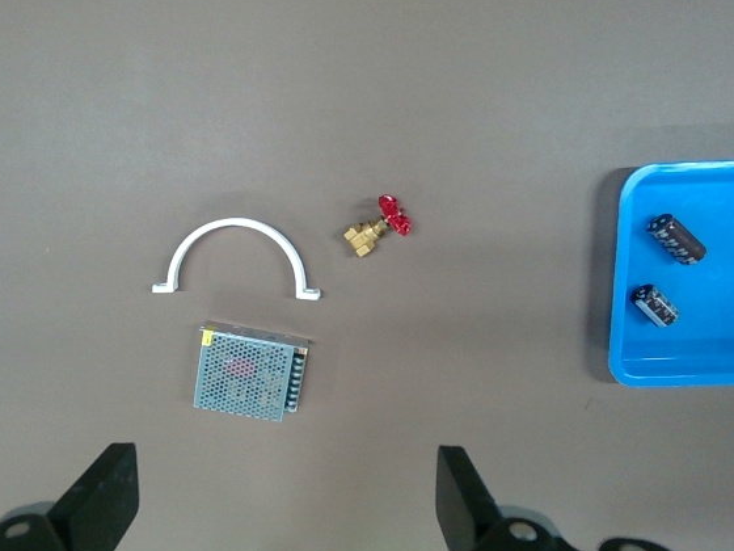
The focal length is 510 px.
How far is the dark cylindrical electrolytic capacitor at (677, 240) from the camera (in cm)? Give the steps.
Real size ≈ 6.6 cm
Opposite edges: (655, 217), (697, 260)
Size in the image = sqrt((697 - 655)^2 + (260 - 217)^2) = 60 px
Depth = focal length * real size / size in the image = 510 * 6.6 / 60 = 56.1 cm
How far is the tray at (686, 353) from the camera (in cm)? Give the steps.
Real size ≈ 26.0 cm
Opposite edges: (671, 164), (671, 385)
Size in the image = 385 - 164 = 221 px
Depth = focal length * real size / size in the image = 510 * 26.0 / 221 = 60.0 cm
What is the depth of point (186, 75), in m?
0.580
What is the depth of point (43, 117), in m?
0.591
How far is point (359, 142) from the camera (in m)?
0.590
